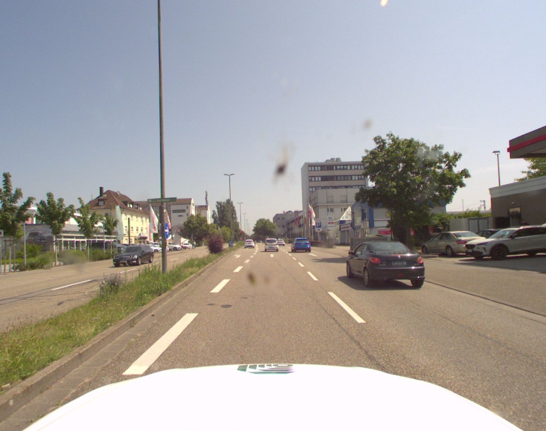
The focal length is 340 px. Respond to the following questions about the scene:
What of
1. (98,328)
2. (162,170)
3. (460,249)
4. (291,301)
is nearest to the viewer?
(98,328)

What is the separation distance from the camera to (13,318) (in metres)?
7.38

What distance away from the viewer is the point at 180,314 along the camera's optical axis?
277 inches

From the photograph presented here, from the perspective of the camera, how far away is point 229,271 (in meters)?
16.7

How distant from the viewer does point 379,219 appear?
51.6 meters

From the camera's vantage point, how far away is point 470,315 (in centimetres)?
674

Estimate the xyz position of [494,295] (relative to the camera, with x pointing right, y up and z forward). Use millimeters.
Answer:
(5461, -1976, 8570)

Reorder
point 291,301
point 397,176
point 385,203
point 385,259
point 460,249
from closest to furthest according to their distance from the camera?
point 291,301, point 385,259, point 460,249, point 397,176, point 385,203

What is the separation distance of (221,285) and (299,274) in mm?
4293

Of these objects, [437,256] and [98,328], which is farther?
[437,256]

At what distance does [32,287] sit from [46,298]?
4721mm

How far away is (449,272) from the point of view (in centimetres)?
1351

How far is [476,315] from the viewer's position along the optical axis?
21.9 ft

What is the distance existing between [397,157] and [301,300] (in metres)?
16.1

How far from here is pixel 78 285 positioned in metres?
14.0

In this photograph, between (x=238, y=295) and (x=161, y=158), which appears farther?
(x=161, y=158)

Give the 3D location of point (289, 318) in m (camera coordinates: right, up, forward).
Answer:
(0.32, -2.02, 6.66)

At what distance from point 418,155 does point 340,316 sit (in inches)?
693

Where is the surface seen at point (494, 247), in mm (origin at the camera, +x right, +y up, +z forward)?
(10368, -1507, 16384)

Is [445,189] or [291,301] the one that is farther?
[445,189]

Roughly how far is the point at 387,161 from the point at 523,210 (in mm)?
9926

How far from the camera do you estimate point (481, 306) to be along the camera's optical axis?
24.9ft

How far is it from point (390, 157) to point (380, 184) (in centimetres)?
175
